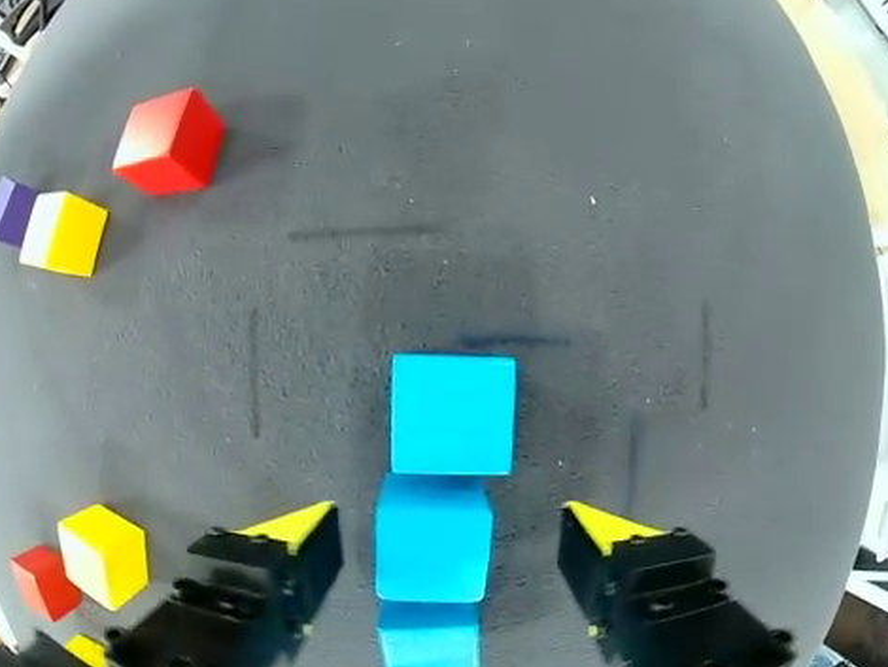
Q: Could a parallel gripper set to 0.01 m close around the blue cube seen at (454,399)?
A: No.
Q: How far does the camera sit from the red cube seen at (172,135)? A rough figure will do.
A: The red cube seen at (172,135) has a depth from the camera of 0.09 m.
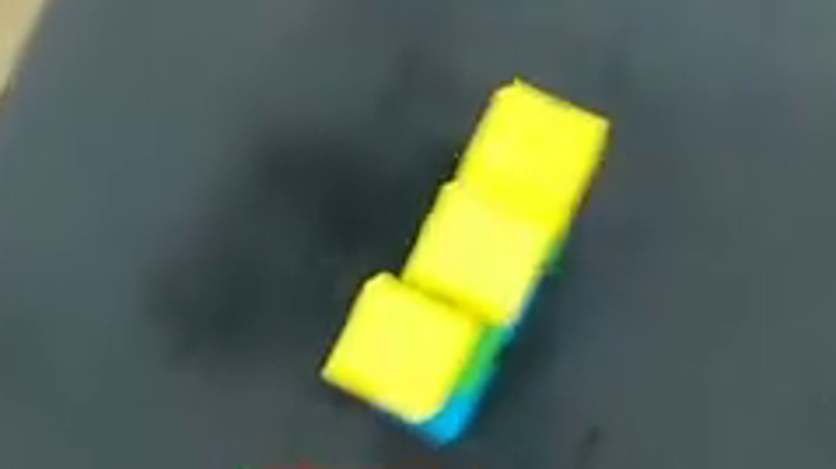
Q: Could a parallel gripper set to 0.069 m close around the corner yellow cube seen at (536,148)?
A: Yes.
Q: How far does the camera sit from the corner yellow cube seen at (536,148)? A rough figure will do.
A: The corner yellow cube seen at (536,148) has a depth from the camera of 0.20 m.
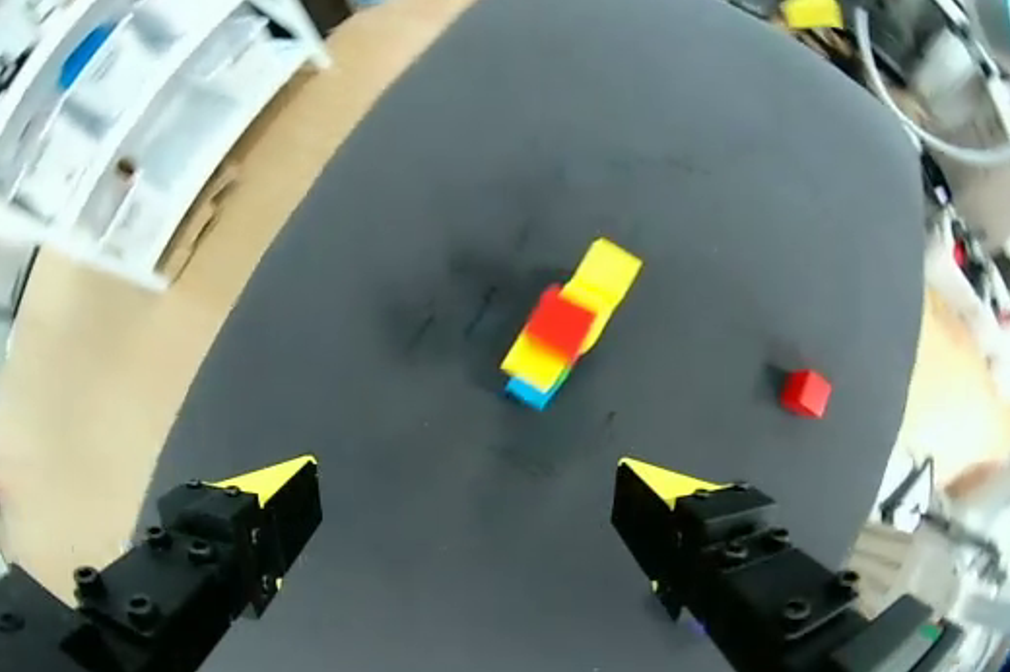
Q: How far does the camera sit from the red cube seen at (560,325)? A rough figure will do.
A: The red cube seen at (560,325) has a depth from the camera of 0.20 m.
